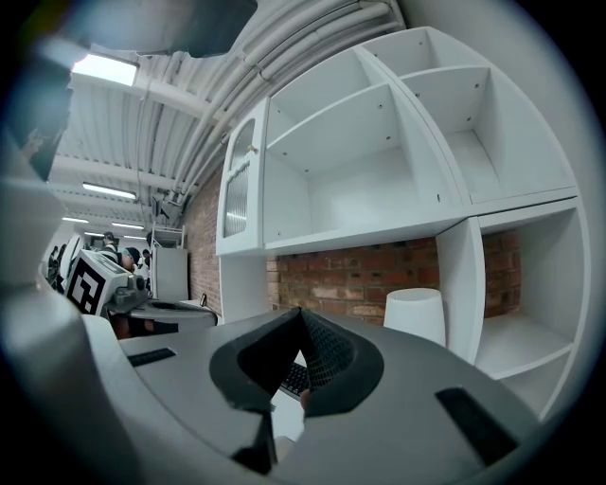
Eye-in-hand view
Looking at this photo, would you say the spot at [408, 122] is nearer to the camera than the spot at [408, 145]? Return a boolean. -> true
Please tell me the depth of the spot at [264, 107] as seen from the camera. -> Close to 17.2 inches.
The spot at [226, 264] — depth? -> It's about 21.3 inches away.
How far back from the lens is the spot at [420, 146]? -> 8.0 inches.
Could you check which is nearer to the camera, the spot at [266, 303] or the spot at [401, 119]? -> The spot at [401, 119] is closer to the camera.
